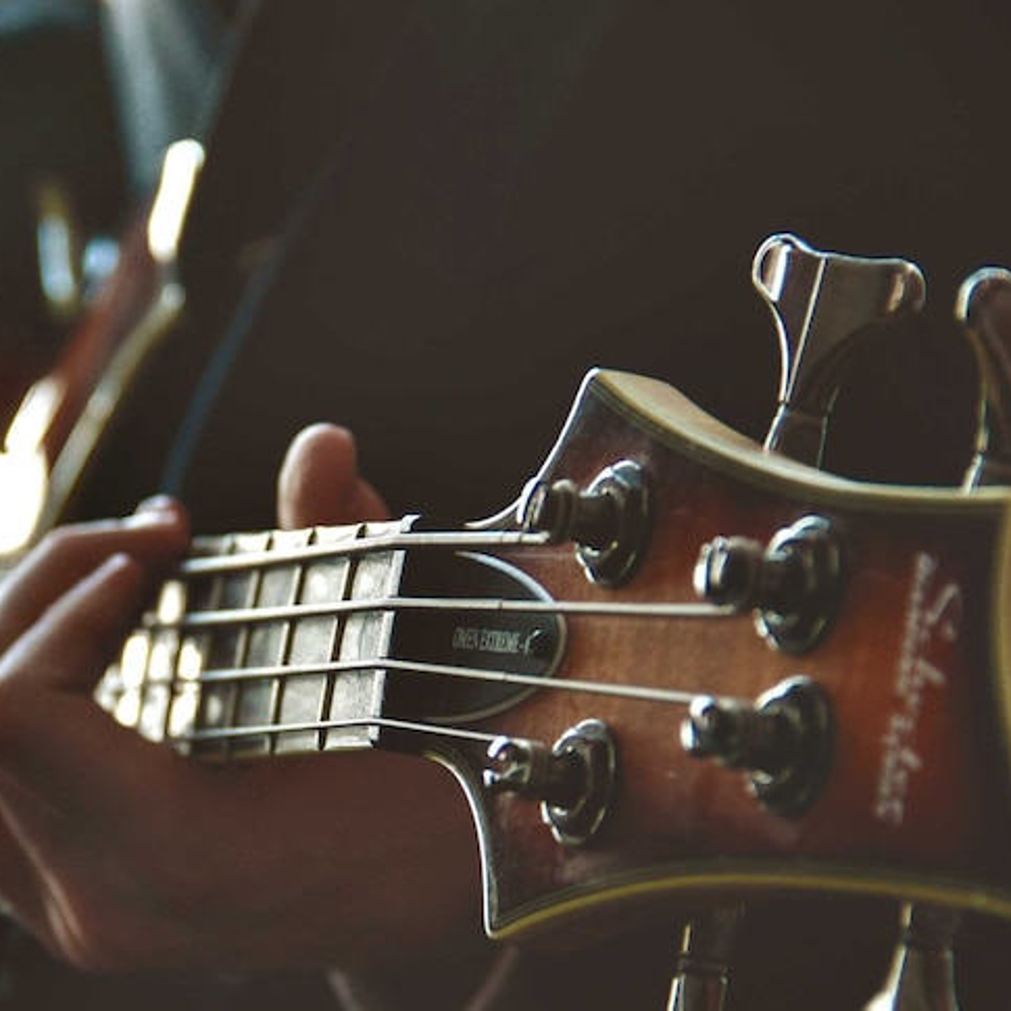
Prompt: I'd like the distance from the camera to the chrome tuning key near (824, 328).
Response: That's 18.7 inches.

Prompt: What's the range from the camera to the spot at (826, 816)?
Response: Maybe 17.6 inches.

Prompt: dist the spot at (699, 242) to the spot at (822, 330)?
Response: Roughly 6.1 inches in a straight line.

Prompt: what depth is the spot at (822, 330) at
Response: About 18.8 inches from the camera.

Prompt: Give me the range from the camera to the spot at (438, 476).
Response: 27.2 inches or so.

